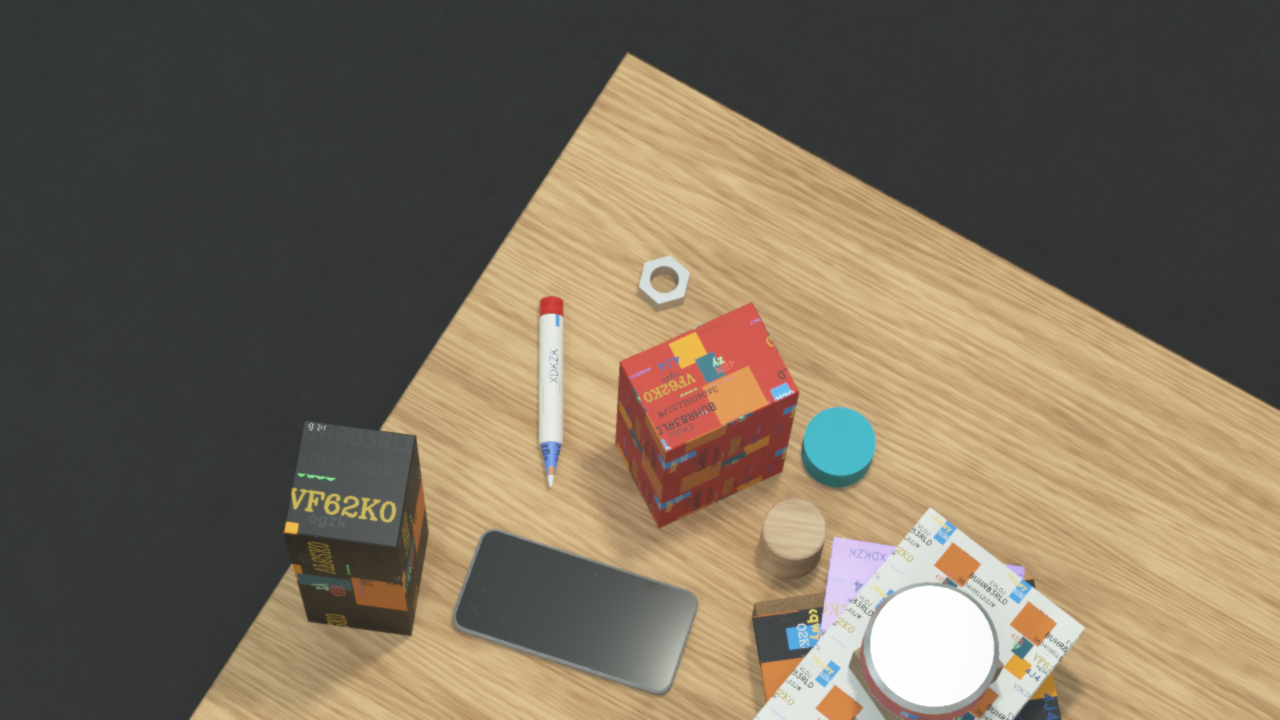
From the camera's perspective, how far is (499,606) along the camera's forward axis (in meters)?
2.180

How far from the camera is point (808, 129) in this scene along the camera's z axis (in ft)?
10.374

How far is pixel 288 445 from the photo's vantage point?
3040 mm

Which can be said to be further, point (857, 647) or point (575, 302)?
point (575, 302)

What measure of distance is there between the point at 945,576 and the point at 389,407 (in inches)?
40.89

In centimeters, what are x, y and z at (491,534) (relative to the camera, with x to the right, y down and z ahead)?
(-10.1, 11.8, 219.7)

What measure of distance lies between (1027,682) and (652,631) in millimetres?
257

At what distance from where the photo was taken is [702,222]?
2.287 metres

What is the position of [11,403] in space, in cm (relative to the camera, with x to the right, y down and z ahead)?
(-59.1, 4.1, 304.7)

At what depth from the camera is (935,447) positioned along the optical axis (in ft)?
7.332

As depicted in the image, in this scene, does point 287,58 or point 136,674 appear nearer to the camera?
point 136,674

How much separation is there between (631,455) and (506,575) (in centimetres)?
11.7

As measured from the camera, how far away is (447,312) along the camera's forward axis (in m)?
3.089

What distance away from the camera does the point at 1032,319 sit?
2.268 m

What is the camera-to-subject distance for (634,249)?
227.9 cm

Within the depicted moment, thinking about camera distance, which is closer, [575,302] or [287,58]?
[575,302]

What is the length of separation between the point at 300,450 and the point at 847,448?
40.5cm
